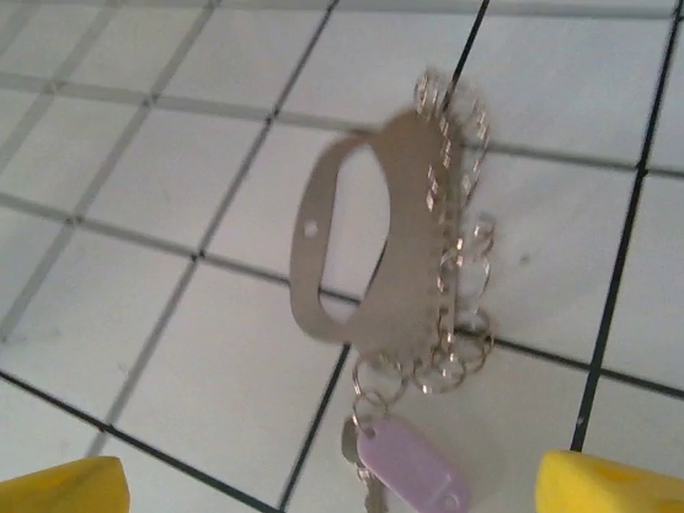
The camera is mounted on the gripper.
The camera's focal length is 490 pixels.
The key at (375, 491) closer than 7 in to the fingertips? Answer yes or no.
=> yes
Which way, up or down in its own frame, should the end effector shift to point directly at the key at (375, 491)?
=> down
